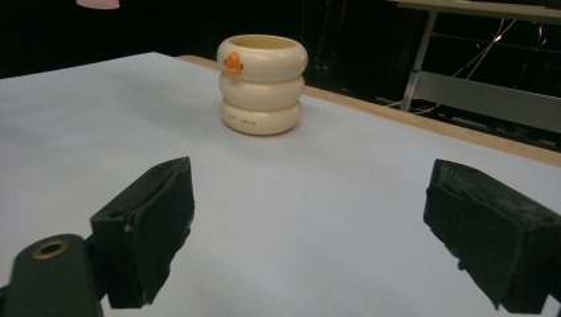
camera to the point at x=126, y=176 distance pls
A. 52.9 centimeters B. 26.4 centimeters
B.
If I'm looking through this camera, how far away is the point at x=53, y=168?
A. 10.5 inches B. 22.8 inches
A.
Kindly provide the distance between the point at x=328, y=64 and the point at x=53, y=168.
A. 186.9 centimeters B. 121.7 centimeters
A.
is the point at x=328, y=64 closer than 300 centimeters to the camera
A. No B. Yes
B.
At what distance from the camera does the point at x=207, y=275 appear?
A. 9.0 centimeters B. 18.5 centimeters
B.
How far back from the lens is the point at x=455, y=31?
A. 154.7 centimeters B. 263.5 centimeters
A.
